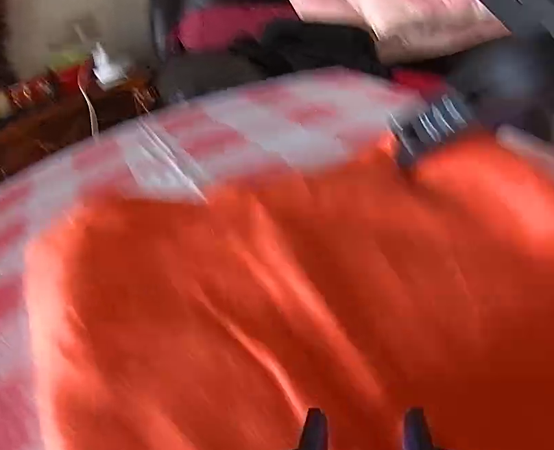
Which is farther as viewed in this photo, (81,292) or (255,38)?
(255,38)

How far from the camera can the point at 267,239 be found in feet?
0.67

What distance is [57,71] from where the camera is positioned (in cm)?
111.6

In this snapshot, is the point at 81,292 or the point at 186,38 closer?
the point at 81,292

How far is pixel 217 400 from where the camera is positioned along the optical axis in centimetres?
14.1

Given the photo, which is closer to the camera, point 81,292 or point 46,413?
point 46,413

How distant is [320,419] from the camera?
0.10 metres

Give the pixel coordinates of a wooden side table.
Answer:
(46, 121)

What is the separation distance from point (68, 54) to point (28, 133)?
461 mm

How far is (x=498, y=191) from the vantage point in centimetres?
20.6

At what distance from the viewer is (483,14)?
2.609ft

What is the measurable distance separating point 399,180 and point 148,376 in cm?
16.4

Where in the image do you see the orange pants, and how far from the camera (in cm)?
[355, 293], 17.3 cm

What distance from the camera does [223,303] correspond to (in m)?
0.18

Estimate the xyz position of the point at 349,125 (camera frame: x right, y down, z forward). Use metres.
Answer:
(0.068, -0.101, 0.413)

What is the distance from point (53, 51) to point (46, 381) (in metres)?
1.46

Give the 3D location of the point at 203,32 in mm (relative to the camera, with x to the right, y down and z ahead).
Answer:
(-203, -489, 988)

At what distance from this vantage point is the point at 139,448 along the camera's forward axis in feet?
0.43

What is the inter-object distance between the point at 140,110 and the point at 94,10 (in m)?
0.56
